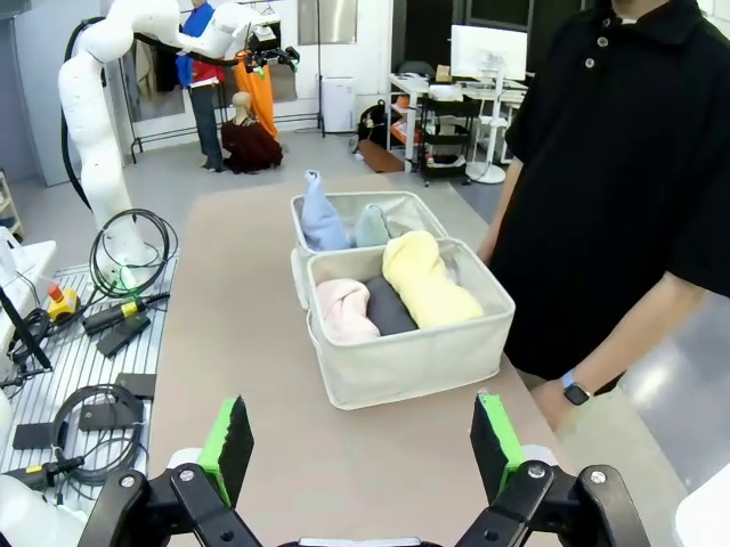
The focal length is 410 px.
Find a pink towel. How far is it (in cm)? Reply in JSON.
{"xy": [343, 299], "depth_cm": 65.8}
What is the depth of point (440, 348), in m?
0.563
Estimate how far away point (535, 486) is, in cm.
8.6
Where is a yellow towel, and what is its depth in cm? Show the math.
Position in the image: (414, 268)
Endpoints: (402, 301), (446, 272)
Apparent span = sqrt((446 - 402)^2 + (301 - 272)^2) = 53 px
Actual span: about 8.3 cm
Distance = focal length * actual span / apparent span = 410 * 8.3 / 53 = 64.2 cm
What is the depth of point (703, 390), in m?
1.620
